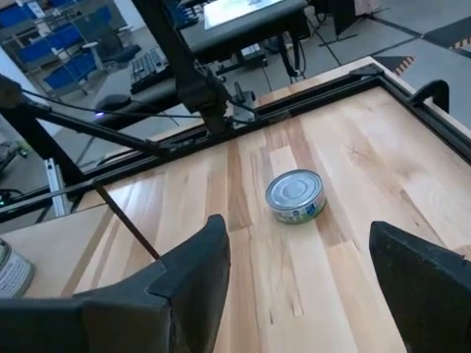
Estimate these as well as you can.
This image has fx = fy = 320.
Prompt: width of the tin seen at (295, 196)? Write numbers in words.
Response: Eighty millimetres.

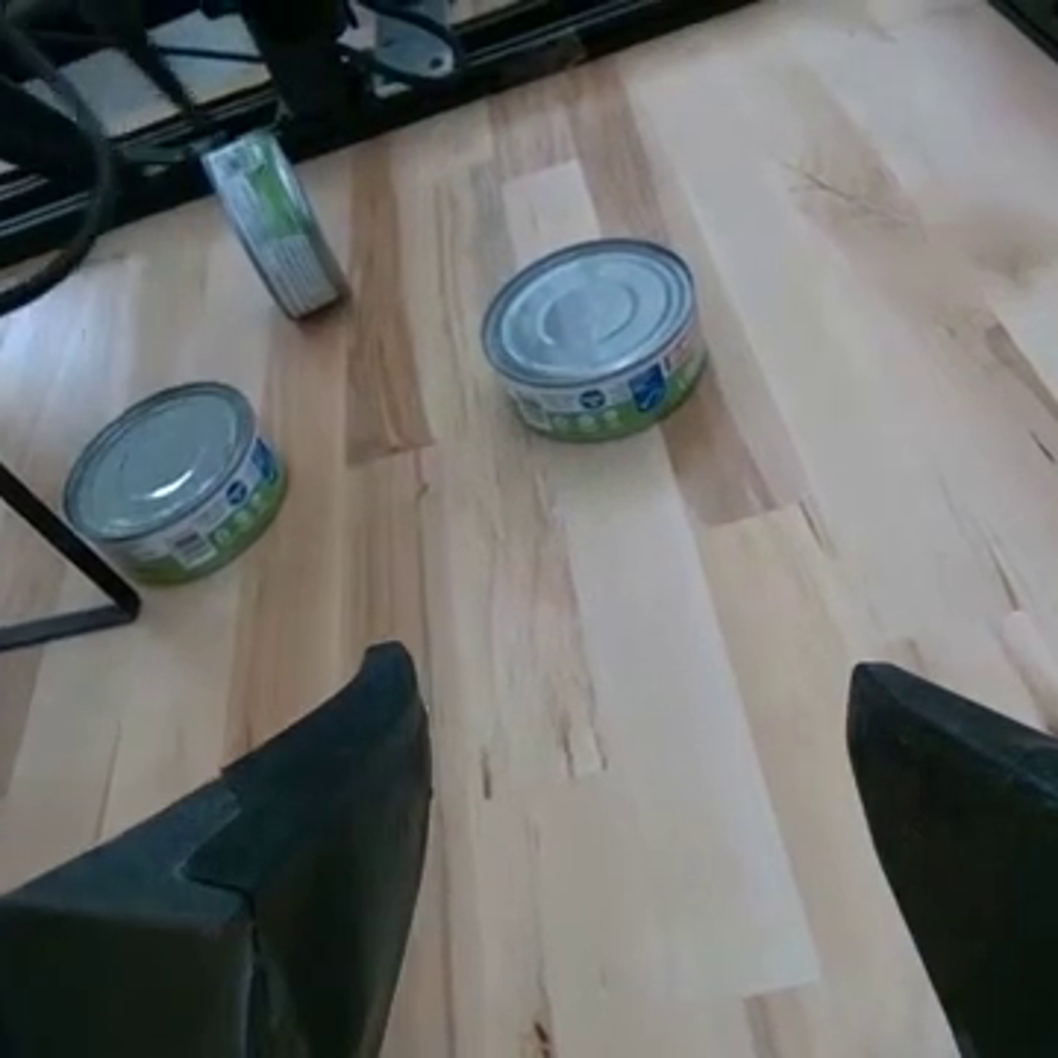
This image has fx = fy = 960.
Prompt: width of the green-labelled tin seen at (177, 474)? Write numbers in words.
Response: Eighty millimetres.

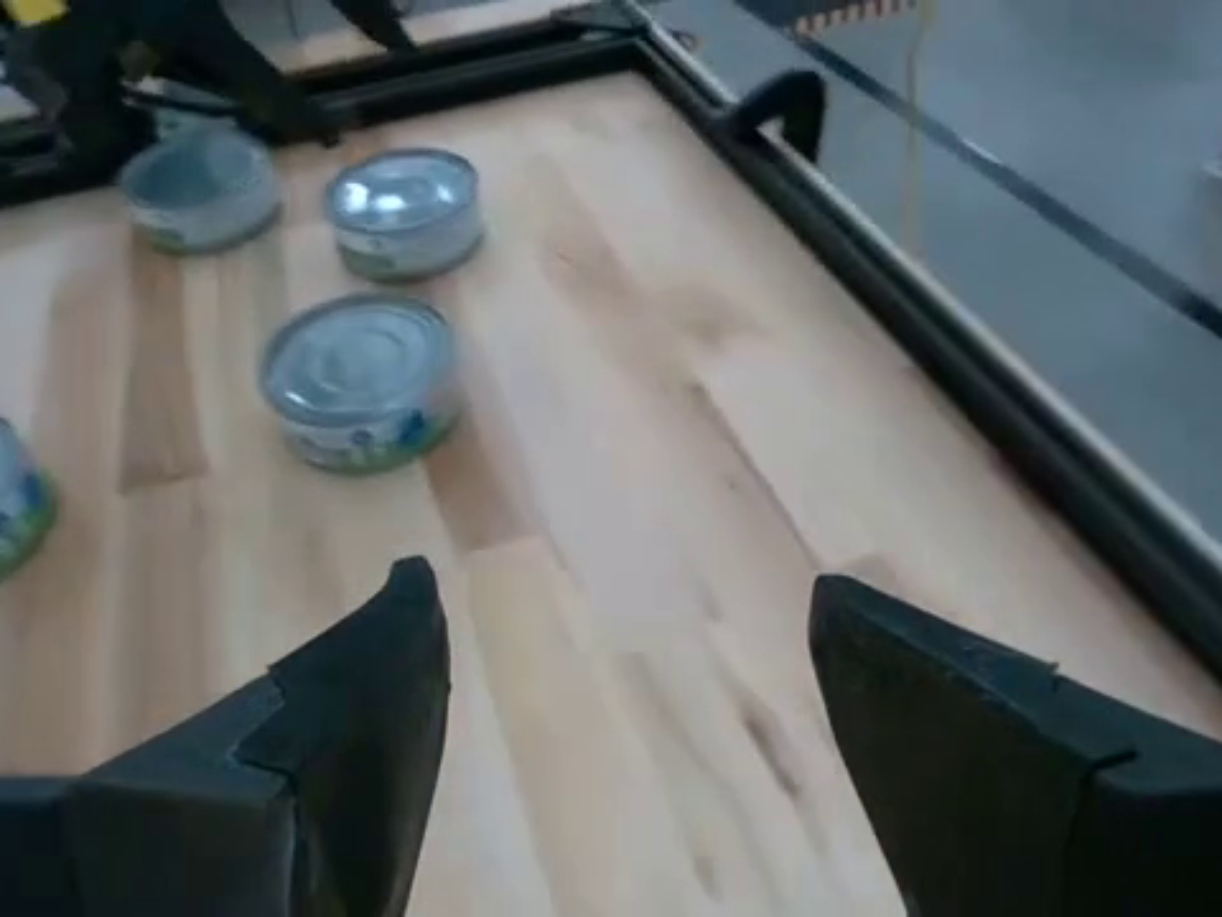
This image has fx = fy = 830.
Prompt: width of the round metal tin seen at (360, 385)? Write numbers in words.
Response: Eighty millimetres.

